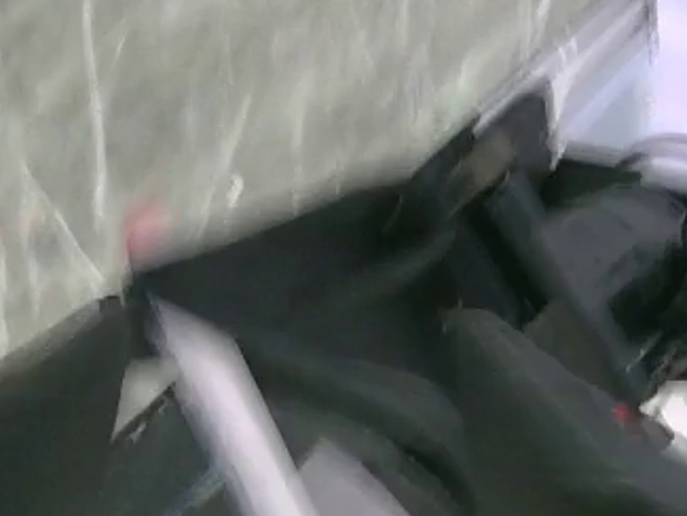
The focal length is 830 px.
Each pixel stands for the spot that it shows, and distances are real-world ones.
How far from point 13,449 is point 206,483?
39.5 centimetres

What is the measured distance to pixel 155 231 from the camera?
409mm

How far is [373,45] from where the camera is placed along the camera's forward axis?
49.0 centimetres

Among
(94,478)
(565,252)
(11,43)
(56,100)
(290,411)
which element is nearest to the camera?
(94,478)

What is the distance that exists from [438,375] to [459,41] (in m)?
0.39

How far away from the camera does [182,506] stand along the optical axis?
46.5cm

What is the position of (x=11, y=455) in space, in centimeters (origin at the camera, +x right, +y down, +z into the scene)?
(-3.9, 2.3, 9.6)

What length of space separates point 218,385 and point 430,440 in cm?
5.2

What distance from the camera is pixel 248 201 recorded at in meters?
0.45

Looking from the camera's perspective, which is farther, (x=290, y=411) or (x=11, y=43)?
(x=11, y=43)

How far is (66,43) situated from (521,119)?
14.75 inches

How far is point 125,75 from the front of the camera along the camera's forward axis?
37.2 cm

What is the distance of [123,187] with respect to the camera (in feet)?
1.27

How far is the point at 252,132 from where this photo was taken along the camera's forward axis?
1.437ft

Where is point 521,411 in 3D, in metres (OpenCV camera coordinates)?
(0.022, 0.019, 0.102)

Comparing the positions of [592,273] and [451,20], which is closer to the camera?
[592,273]

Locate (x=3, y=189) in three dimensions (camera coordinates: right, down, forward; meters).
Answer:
(-0.143, -0.029, 0.343)

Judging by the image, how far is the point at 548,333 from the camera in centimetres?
21.4

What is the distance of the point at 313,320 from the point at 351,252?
25 mm

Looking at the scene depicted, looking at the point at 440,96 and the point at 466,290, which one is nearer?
the point at 466,290

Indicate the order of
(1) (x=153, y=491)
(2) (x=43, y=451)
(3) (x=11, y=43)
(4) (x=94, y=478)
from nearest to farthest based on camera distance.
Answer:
(2) (x=43, y=451), (4) (x=94, y=478), (3) (x=11, y=43), (1) (x=153, y=491)

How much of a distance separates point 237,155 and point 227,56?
52 mm

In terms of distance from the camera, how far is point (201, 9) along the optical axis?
0.39 m
